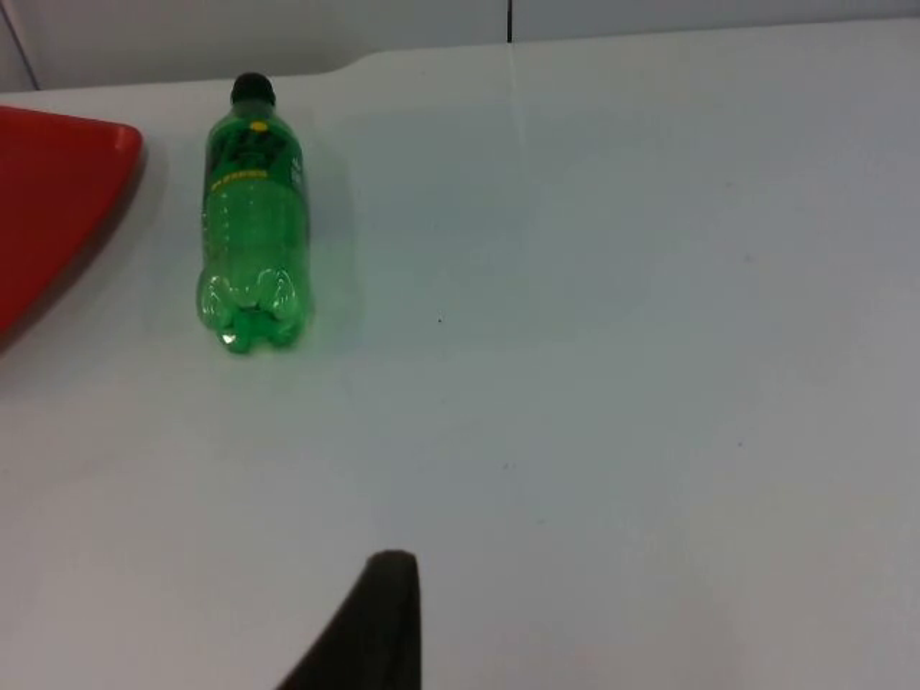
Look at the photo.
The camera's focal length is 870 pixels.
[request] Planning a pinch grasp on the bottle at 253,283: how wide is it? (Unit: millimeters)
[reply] 61
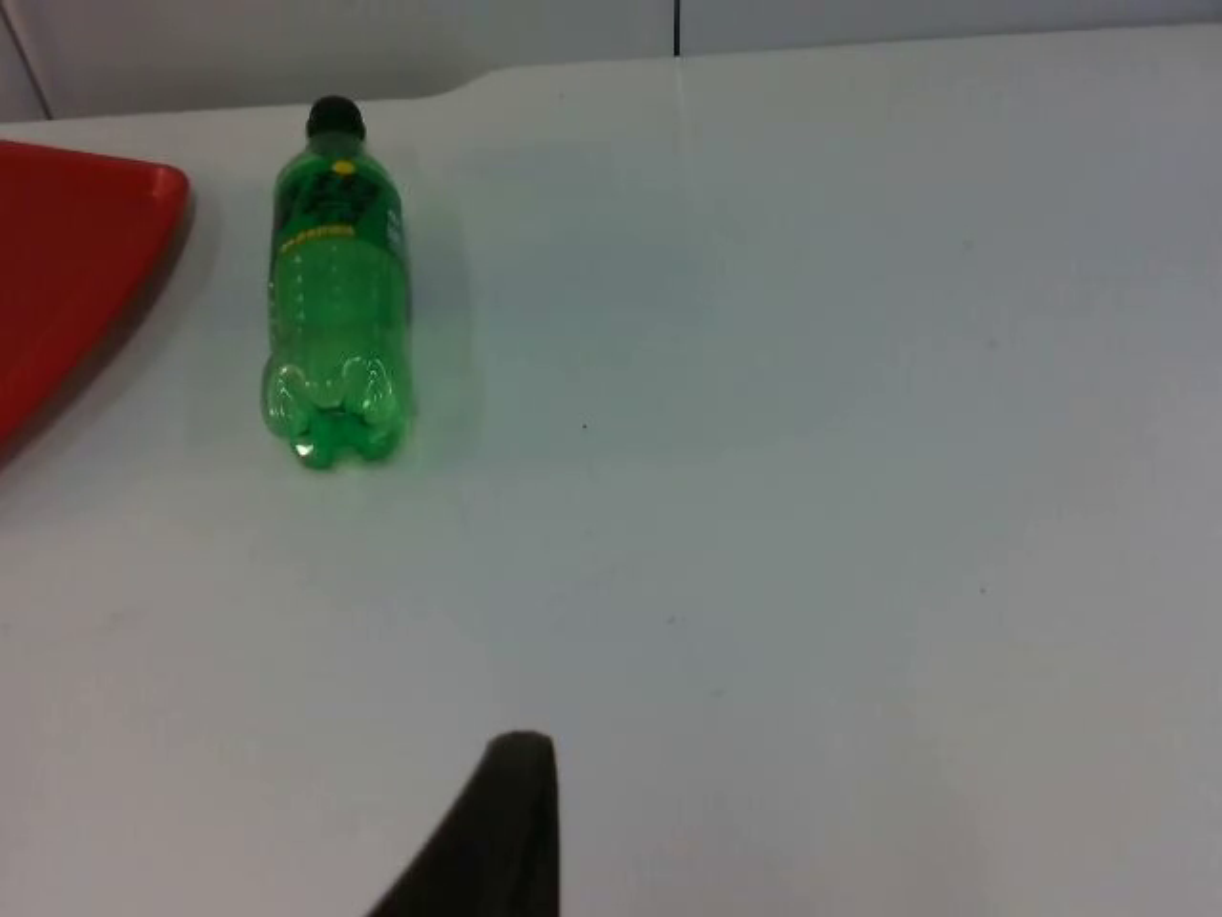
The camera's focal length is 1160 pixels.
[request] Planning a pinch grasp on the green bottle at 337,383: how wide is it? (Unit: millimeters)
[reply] 61
